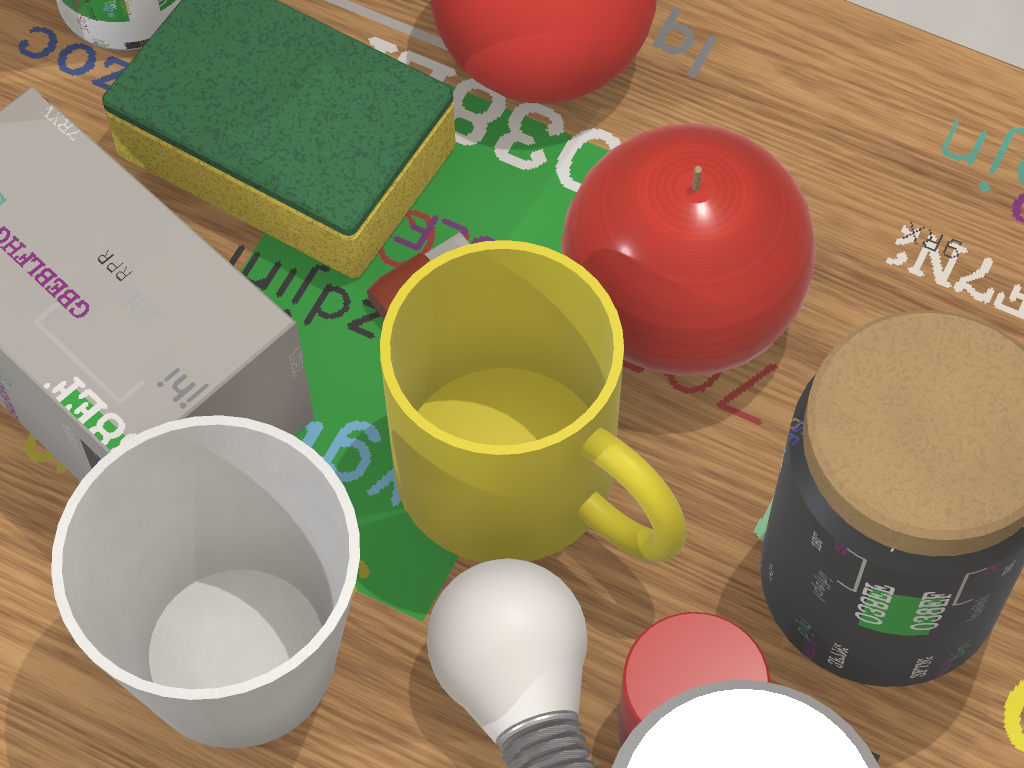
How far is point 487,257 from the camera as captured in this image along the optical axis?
687mm

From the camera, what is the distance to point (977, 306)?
76.5cm

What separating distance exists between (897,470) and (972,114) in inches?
9.15

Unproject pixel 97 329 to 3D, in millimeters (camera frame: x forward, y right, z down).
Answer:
(686, -126, -17)

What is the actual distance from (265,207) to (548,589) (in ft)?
0.58

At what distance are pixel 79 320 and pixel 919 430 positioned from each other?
0.26 m

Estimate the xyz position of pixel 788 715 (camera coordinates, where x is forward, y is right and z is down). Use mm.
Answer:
(583, 72, 86)

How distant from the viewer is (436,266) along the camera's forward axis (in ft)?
2.23

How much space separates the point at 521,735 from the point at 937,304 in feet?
0.72

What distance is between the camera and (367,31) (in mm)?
820

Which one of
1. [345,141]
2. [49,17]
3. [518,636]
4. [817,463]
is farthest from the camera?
[49,17]

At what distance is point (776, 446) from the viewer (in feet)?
2.43

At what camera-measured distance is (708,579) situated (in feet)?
2.36

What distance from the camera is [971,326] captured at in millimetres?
632

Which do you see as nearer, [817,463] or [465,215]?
[817,463]

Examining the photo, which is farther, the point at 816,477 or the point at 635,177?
the point at 635,177

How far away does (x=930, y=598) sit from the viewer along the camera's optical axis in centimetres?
63.2
